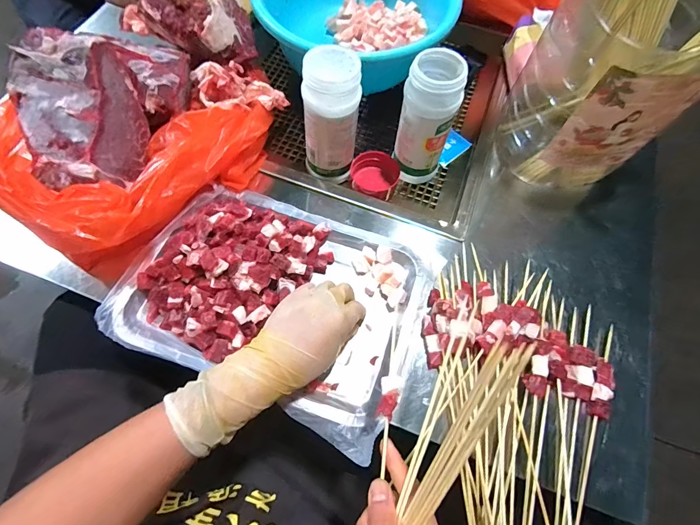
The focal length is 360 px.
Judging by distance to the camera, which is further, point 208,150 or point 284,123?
point 284,123

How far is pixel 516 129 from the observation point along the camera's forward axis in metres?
0.467

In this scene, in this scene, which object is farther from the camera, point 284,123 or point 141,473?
point 284,123

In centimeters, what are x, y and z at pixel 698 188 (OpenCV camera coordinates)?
(116.5, -24.7, 119.0)

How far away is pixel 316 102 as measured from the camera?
1.235 ft

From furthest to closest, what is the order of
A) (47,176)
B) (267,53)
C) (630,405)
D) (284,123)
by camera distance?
(267,53)
(284,123)
(47,176)
(630,405)

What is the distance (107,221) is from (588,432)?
508mm

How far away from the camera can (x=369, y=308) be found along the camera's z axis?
40.2 cm

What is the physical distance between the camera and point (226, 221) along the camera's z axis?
0.379 metres

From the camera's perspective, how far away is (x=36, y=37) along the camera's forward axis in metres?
0.360

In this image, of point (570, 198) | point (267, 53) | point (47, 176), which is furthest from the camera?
point (267, 53)

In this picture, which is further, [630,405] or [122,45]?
[122,45]

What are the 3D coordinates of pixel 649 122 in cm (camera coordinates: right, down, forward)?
(30.3, -14.2, 36.1)

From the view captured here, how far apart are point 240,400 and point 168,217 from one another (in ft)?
0.767

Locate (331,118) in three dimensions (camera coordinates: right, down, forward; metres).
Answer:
(-0.020, -0.159, 0.391)

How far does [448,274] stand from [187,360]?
29.1 centimetres

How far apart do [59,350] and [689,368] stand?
4.890 feet

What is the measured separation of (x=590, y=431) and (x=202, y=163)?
1.637 ft

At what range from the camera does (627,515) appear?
345 mm

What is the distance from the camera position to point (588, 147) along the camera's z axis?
0.395 metres

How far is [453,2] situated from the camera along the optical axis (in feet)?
1.614

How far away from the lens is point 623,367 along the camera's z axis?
385 mm

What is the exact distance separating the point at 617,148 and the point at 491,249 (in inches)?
6.76
